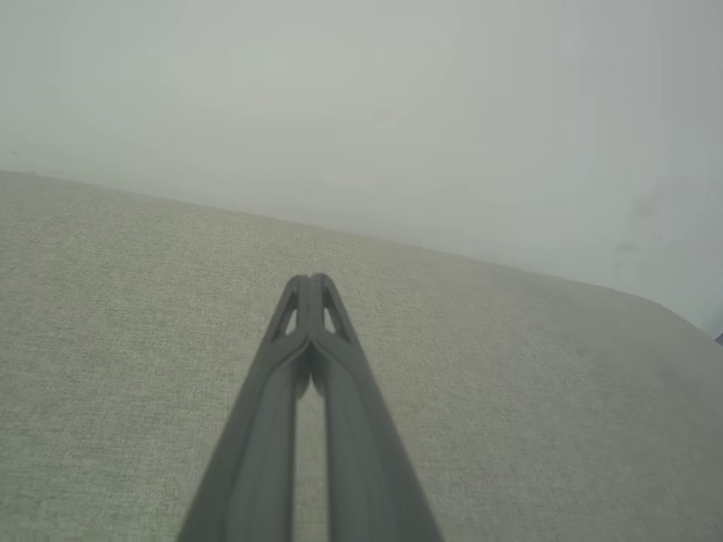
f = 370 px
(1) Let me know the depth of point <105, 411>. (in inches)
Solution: 6.9 inches
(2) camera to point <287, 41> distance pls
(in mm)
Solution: 482 millimetres
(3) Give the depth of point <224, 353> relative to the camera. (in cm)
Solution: 23.1 centimetres
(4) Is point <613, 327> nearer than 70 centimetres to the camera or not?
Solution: yes
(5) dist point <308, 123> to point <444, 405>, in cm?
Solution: 44.6 centimetres
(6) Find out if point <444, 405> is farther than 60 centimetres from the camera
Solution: no
